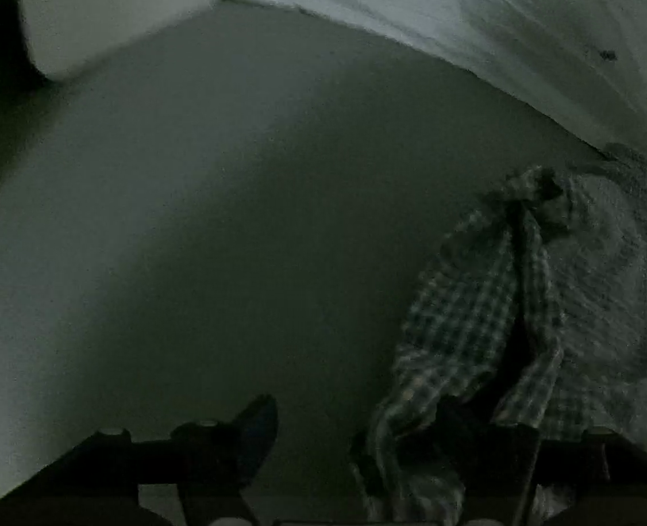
Determine the distance from pixel (497, 512) to pixel (540, 127). In cm, please. Return JSON.
Answer: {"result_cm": 63.8}
Tell me how far into the scene pixel (85, 157) sits, measured from the camera. In cm, please. Return JSON.
Answer: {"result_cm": 32.8}
Based on this photo, what's the distance between pixel (188, 199) and pixel (83, 269)? In cm, please. Return JSON.
Answer: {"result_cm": 9.7}
Find the distance between pixel (497, 512) and the camera. In cm, please. Return JSON.
Answer: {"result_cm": 6.1}
Please compute the straight-line distance between pixel (114, 376) and pixel (122, 345). In cm, please. Return JSON.
Answer: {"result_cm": 2.0}
From this vantage point, how far off is pixel (122, 345)? In cm, please. Return JSON.
Answer: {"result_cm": 23.9}
In this picture, how far from the camera is pixel (83, 269)? In cm, please. Return JSON.
Answer: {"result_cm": 26.4}
